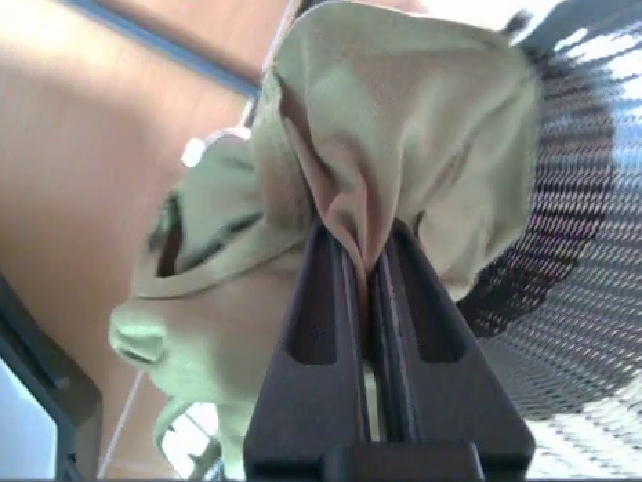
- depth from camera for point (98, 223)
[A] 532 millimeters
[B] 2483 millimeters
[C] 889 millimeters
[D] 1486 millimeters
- A
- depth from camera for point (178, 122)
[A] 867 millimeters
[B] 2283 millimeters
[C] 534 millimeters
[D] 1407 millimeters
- C
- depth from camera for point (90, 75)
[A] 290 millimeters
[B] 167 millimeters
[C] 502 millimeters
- C
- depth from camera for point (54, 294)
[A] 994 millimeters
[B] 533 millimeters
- B
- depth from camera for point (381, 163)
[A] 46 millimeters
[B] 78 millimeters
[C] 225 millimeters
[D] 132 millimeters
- D
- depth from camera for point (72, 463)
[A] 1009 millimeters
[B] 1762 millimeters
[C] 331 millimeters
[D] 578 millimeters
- C
